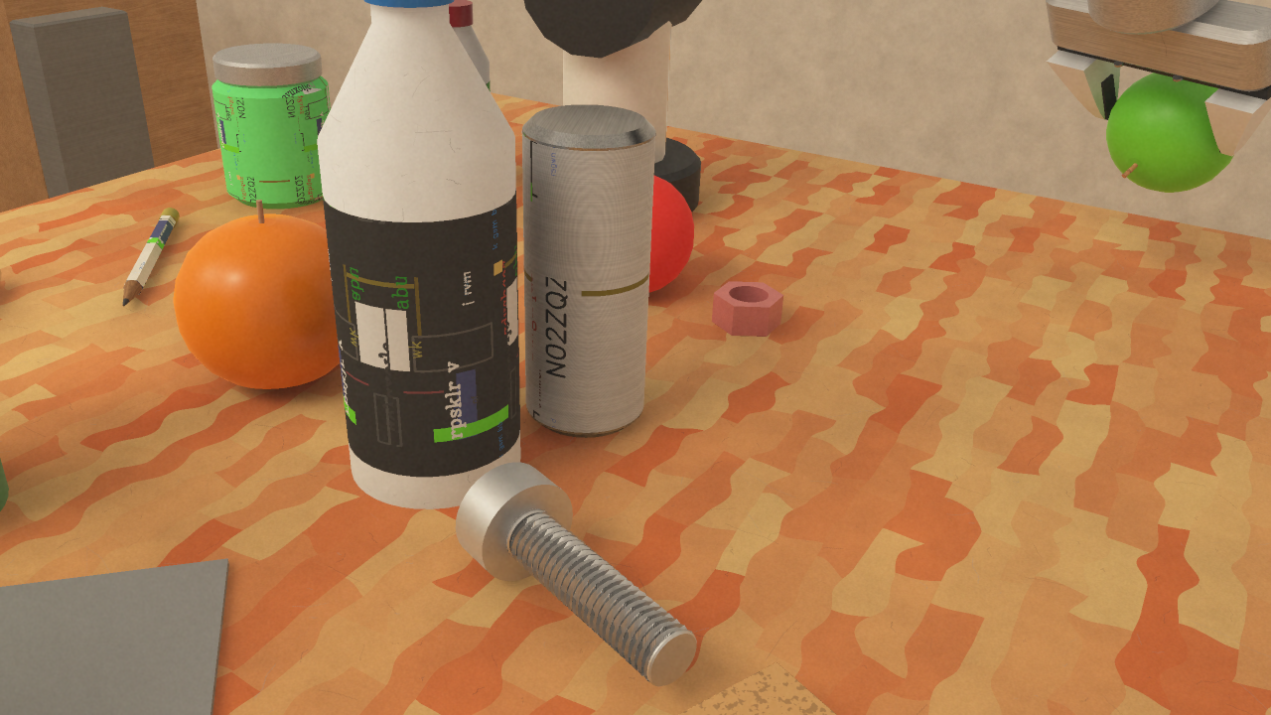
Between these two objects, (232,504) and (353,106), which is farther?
(232,504)

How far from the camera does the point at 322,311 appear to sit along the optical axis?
46.4 cm

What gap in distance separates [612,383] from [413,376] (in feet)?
0.313

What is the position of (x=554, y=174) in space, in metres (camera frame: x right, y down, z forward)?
(-0.031, -0.070, 0.413)

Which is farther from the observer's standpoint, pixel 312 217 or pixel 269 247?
pixel 312 217

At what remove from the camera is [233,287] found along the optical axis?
45.1 centimetres

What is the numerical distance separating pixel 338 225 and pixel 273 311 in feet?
0.312

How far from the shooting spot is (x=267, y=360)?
46.1cm

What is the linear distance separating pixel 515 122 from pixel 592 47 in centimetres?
27.4

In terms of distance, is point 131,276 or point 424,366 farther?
point 131,276

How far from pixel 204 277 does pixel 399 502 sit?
5.22 inches

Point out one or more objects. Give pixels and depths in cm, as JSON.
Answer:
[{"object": "bolt", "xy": [537, 542], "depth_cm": 36.0}, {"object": "pencil", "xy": [150, 254], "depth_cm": 60.8}]

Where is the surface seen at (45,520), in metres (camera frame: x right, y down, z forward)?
(-0.221, 0.061, 0.404)

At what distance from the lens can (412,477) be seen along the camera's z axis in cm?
41.1

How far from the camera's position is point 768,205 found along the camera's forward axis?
0.746 m

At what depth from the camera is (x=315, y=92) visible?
2.249 ft

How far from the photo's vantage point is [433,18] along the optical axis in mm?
358

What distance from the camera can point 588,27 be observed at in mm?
642
